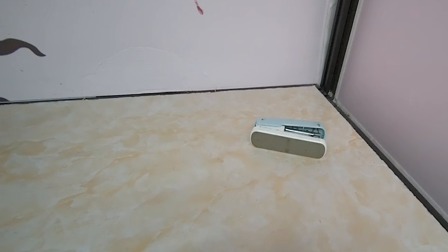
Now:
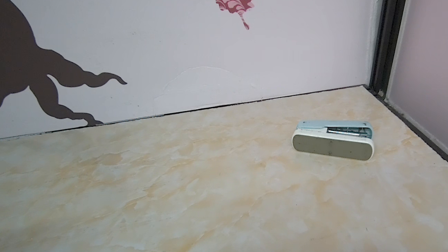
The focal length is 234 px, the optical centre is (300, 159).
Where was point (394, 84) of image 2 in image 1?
[342, 87]
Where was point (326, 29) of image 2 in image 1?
[282, 26]
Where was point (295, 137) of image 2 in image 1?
[254, 134]
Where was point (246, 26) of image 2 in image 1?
[200, 11]
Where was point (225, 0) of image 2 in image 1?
out of view
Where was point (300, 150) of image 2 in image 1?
[258, 147]
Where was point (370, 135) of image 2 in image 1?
[323, 135]
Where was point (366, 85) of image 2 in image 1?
[317, 85]
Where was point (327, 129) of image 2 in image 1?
[285, 127]
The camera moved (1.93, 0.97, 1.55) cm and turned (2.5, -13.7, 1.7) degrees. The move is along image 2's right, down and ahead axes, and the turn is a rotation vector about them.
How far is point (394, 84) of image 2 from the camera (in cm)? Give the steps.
In image 1: (342, 87)
Lens distortion: small, but non-square pixels can throw off triangulation
Depth ≈ 48.3 cm
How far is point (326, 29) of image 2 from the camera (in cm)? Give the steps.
In image 1: (282, 26)
Lens distortion: small, but non-square pixels can throw off triangulation
Depth ≈ 44.9 cm
